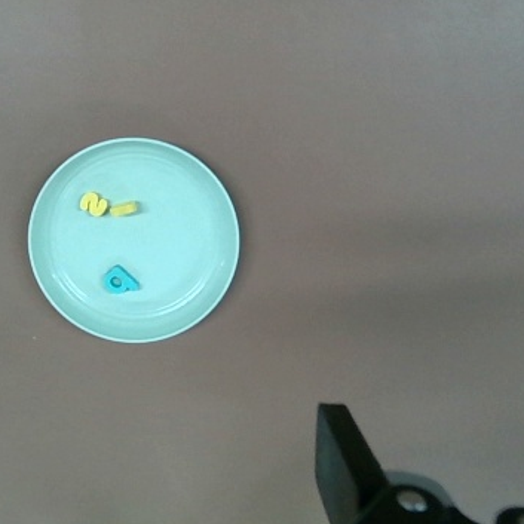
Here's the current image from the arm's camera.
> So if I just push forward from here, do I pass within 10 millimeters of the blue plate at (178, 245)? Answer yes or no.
no
